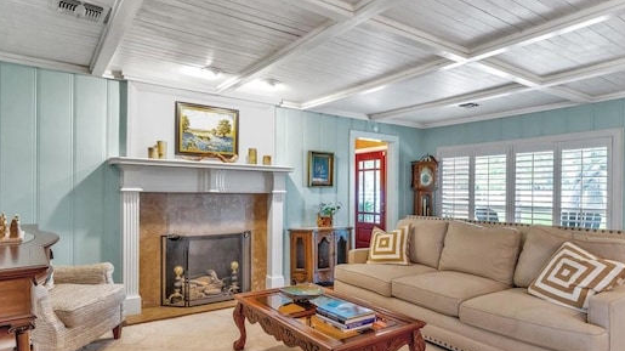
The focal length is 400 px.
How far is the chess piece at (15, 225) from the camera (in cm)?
189.2
